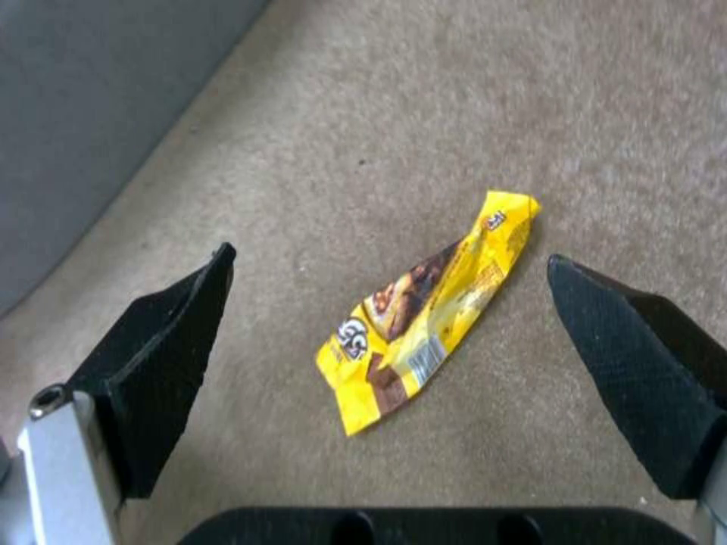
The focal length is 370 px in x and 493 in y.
Along the optical axis, pixel (556,33) is offset behind pixel (650,438) by 0.261 metres.
From the viewpoint of this photo, pixel (79,287) is 0.414 metres away.
In camera coordinates, pixel (700,453) has a depth of 0.072 metres.
The camera is separated from pixel (438,63) by 0.368 metres.
